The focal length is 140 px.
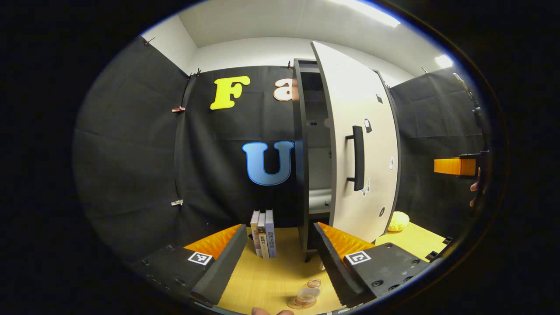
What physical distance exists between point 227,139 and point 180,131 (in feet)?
1.248

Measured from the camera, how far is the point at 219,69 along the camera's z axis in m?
0.849

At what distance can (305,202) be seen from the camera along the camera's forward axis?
0.409 m

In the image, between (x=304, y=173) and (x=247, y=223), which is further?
(x=247, y=223)

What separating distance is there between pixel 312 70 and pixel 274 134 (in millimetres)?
516

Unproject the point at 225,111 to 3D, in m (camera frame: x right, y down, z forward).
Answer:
(-0.371, -0.364, 0.854)

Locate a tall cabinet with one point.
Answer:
[301,175]

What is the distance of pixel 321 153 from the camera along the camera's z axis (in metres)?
0.712

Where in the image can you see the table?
[280, 280]

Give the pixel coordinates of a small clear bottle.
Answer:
(308, 292)

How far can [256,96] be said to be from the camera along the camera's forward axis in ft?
2.869

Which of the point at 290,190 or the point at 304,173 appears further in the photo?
the point at 290,190

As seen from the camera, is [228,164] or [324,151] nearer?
[324,151]

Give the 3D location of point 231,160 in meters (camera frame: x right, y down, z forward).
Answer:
(-0.306, 0.014, 0.858)

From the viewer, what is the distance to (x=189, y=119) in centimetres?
81.4

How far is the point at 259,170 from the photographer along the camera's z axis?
865 mm

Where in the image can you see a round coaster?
(292, 303)

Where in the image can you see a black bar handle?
(358,157)

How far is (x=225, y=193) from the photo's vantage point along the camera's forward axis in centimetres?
85.7

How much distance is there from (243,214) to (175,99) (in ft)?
3.491

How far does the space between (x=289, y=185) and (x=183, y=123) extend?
0.901 meters

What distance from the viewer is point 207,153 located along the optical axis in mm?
845
